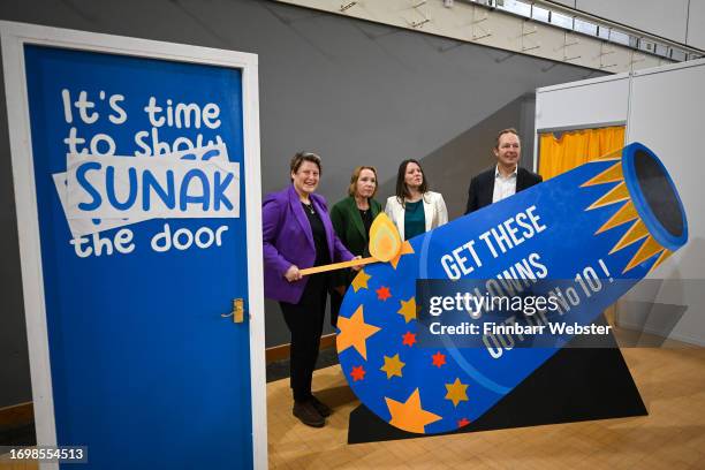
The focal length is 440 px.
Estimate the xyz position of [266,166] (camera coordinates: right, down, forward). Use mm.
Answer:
(-597, -477, 3066)

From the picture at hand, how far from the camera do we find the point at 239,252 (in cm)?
162

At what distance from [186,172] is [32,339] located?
2.22 ft

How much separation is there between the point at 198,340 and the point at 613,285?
1.74m

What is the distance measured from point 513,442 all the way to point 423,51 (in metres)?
2.98

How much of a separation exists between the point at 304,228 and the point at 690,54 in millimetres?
5138

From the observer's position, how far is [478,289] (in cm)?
194

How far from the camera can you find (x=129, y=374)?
58.7 inches

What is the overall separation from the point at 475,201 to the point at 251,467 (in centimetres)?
177

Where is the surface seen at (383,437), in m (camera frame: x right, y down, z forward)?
(0.15, 0.98, 2.14)

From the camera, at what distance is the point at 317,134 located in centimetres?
325

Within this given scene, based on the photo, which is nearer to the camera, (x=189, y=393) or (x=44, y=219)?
(x=44, y=219)

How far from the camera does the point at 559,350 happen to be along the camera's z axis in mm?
2131

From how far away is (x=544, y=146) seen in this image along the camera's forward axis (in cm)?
445

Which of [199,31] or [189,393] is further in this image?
[199,31]

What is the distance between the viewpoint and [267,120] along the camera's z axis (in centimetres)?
303

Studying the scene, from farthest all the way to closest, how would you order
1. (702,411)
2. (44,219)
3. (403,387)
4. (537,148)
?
(537,148) > (702,411) > (403,387) > (44,219)

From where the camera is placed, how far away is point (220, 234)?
62.1 inches

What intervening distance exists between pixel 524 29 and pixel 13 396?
4907 mm

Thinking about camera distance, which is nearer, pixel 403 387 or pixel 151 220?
pixel 151 220

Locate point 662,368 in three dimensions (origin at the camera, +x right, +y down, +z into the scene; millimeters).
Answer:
(2129, 913, 3023)

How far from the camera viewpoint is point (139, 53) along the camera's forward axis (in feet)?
4.40

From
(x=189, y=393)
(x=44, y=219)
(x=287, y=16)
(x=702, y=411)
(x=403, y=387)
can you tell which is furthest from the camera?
(x=287, y=16)
